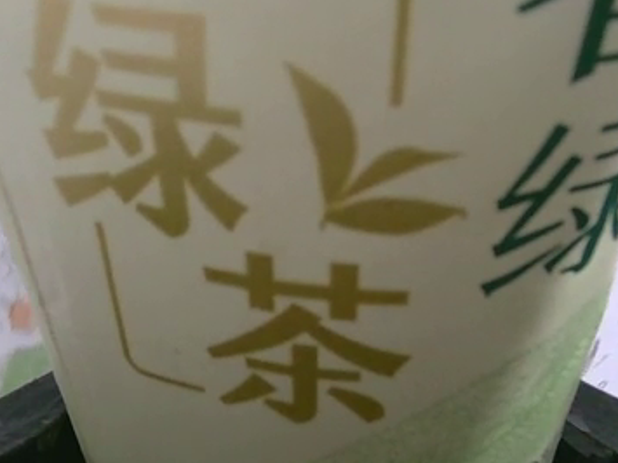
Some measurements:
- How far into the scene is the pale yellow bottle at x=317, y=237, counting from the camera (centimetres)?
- About 4.9 centimetres from the camera.
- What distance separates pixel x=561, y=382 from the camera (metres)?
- 0.068 metres or so.
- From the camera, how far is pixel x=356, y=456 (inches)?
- It's about 2.4 inches away.
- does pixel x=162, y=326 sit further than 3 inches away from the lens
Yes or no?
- no
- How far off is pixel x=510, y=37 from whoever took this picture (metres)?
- The depth is 0.043 metres.
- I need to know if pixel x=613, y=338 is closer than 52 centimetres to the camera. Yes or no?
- yes
